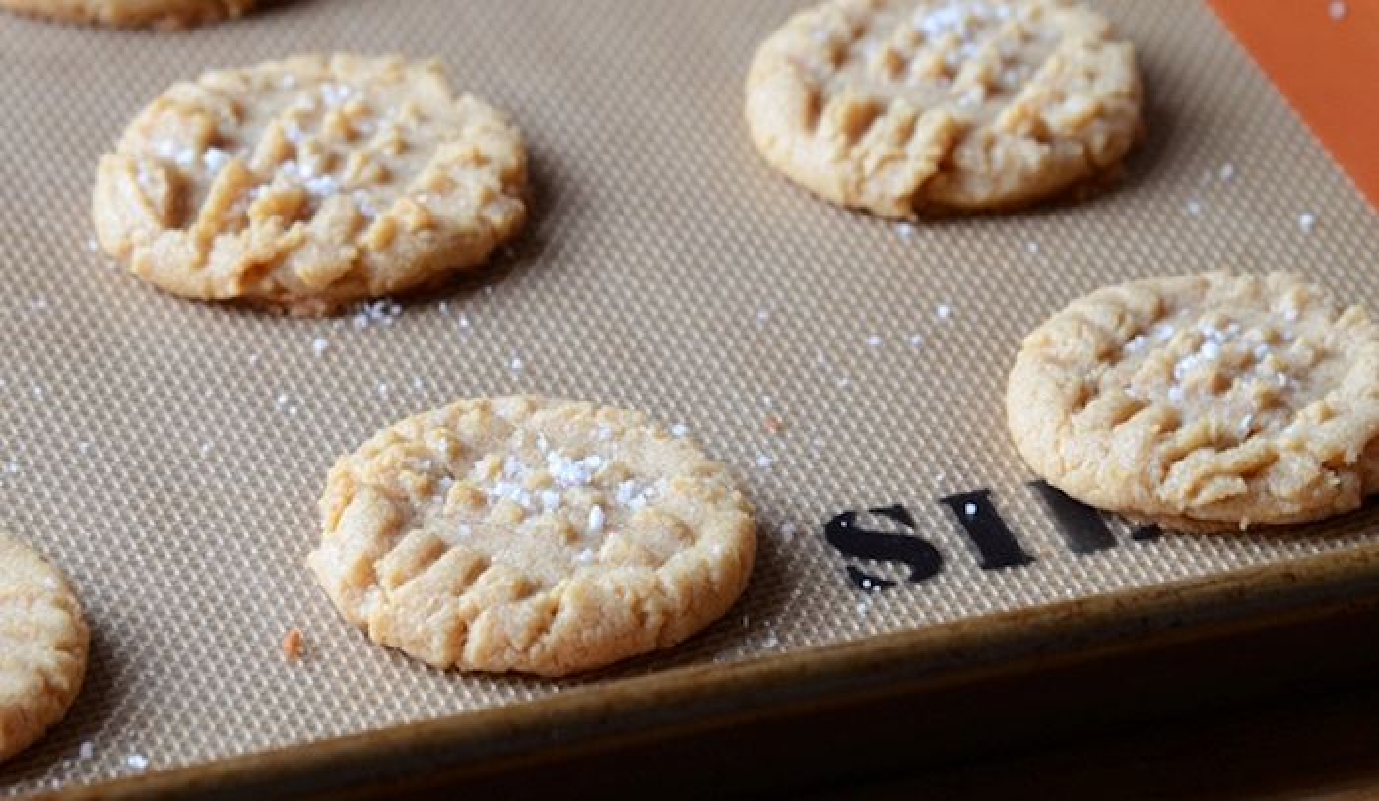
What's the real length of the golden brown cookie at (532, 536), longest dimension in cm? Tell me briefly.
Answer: Estimated 6.4 cm.
